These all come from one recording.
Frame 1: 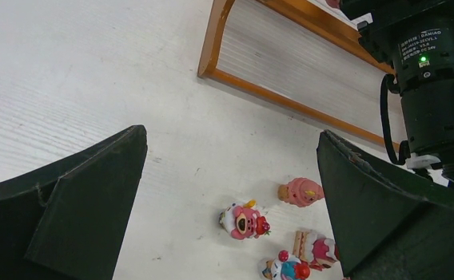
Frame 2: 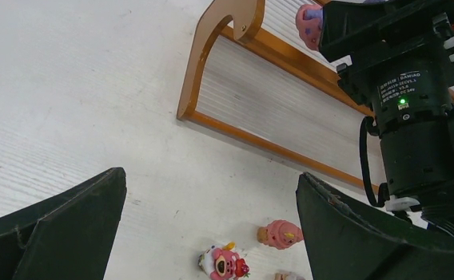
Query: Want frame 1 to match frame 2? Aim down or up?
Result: up
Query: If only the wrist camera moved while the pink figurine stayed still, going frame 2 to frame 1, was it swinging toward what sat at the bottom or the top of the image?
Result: the bottom
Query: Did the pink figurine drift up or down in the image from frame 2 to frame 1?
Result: up
